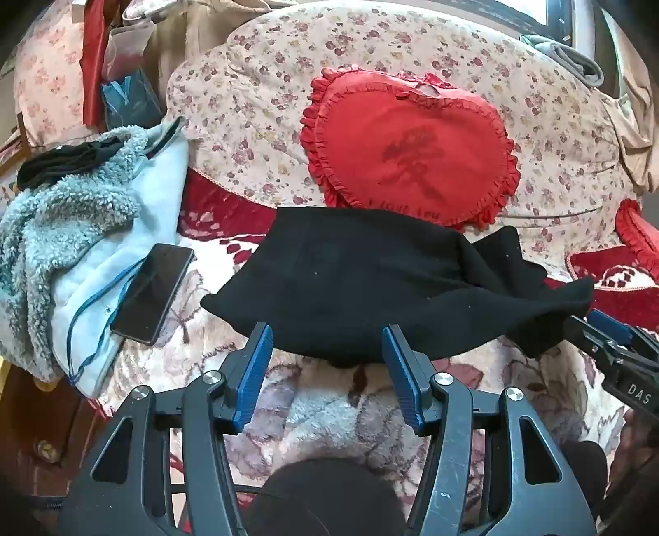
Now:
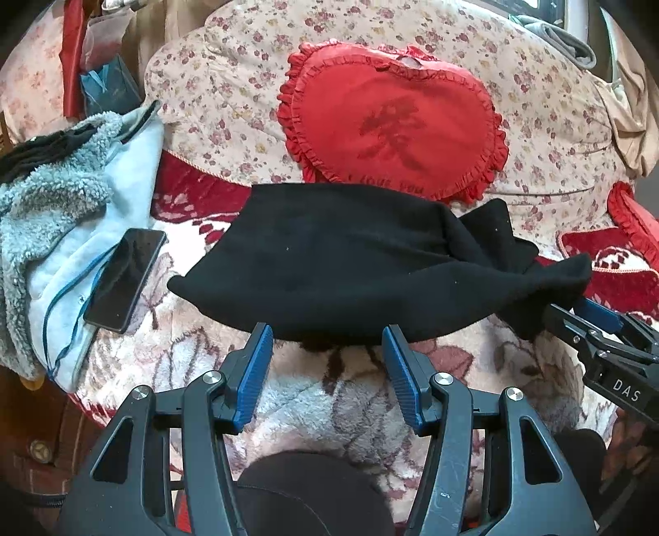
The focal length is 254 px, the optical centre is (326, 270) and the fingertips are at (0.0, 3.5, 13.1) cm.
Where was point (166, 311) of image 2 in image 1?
[197, 326]
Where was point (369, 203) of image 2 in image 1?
[389, 230]
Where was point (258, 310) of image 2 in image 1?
[284, 328]
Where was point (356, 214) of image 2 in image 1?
[377, 240]
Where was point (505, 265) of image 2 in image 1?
[514, 289]
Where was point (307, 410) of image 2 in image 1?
[333, 421]
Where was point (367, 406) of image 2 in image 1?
[387, 417]
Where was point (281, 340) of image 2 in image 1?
[309, 357]
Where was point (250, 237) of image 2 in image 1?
[277, 259]
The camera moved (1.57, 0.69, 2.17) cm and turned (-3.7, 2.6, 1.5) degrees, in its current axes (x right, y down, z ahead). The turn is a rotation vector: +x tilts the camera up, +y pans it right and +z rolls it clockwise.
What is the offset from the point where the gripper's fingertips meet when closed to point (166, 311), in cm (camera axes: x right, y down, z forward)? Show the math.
In image 1: (197, 326)
Lens distortion: too large to triangulate
Estimated depth ≈ 22.7 cm
Right of the camera ≈ -16.8 cm
Down from the camera ≈ 4.3 cm
From the fingertips = (right, down, depth) - fingertips = (-16.8, 4.3, 22.7) - (0.0, 3.5, 13.1) = (-16.8, 0.8, 9.6) cm
Would closing now pinch that exact spot? no
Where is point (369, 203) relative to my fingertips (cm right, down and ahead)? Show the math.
In image 1: (389, 230)
Lens distortion: small
With the camera's turn undone = (389, 230) rotated by (3.7, -2.6, -1.5) degrees = (376, 212)
Disparity in y = 212 - 203 = 9 px, too small to triangulate
Estimated depth ≈ 34.4 cm
Right of the camera ≈ 6.0 cm
Down from the camera ≈ -9.3 cm
From the fingertips = (right, down, depth) - fingertips = (6.0, -9.3, 34.4) - (0.0, 3.5, 13.1) = (6.0, -12.8, 21.3) cm
Would closing now pinch that exact spot? no
